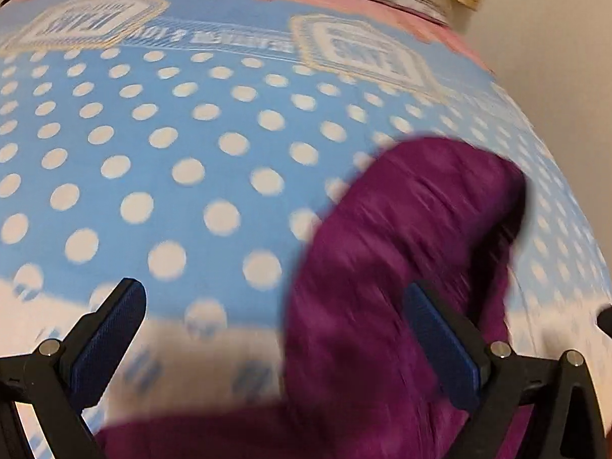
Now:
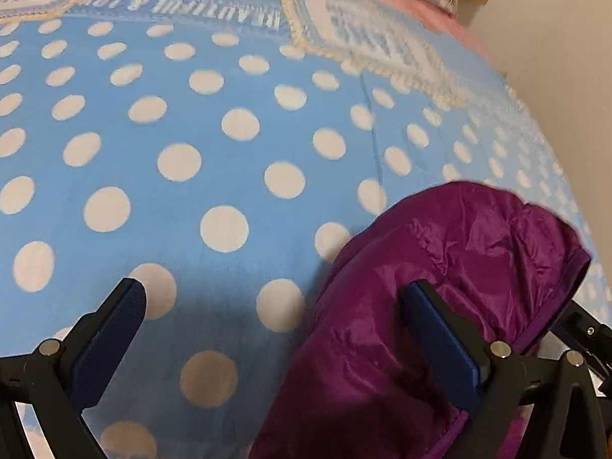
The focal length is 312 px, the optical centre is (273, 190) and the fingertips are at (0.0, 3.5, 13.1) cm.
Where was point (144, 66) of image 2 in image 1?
[198, 84]
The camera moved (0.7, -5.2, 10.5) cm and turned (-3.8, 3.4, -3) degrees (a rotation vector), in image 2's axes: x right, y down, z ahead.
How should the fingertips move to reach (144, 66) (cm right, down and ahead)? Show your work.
In image 1: (198, 84)
Lens distortion: too large to triangulate
Estimated depth ≈ 25.6 cm
Right of the camera ≈ -12.0 cm
Down from the camera ≈ -11.5 cm
Offset = (right, down, depth) - fingertips = (-12.0, -11.5, 25.6) - (0.0, 3.5, 13.1) = (-12.0, -15.0, 12.5) cm
If I closed now, would that point be between the fingertips? no
